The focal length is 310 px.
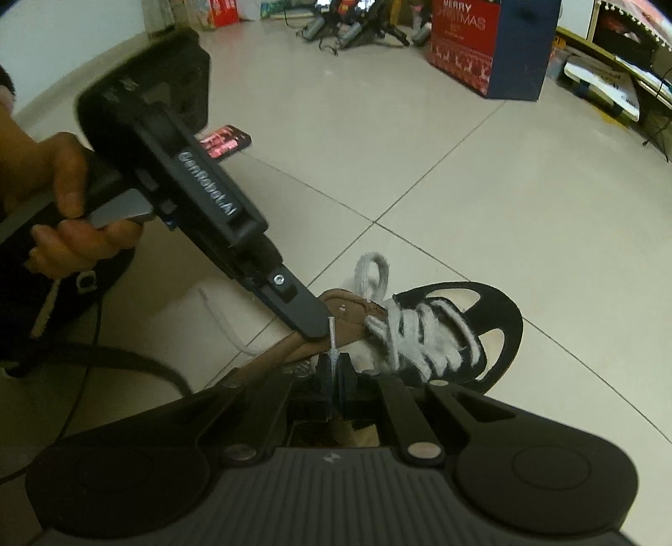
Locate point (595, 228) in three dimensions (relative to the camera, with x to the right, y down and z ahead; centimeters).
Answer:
(36.9, -7.7, 31.4)

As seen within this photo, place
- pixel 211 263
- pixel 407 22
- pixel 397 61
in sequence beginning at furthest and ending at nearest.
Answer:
pixel 407 22 → pixel 397 61 → pixel 211 263

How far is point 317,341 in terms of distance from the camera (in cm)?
17.8

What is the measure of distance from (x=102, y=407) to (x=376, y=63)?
825 mm

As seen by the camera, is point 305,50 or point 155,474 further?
point 305,50

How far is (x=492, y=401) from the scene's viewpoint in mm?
72

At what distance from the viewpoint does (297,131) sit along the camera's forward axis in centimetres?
43.4

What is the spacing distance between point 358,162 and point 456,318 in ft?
0.875

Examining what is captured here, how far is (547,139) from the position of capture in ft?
1.408

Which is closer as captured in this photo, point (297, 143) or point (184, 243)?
point (184, 243)

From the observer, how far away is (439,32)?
50.4cm

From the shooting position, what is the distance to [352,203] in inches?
13.48

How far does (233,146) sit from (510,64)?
0.560 metres

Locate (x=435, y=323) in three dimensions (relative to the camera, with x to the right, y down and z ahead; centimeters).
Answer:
(6.4, 2.5, 18.5)

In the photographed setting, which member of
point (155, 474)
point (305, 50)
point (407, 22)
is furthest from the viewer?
point (407, 22)

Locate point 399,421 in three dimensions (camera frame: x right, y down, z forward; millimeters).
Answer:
(16, 32, 67)

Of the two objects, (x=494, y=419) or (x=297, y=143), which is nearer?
(x=494, y=419)

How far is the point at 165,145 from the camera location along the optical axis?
0.352ft

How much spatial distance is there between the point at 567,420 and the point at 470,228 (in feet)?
0.736

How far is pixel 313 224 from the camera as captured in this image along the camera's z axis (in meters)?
0.328

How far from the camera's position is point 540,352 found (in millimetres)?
236

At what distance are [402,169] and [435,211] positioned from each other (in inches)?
3.25

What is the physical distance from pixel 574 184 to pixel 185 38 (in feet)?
1.724
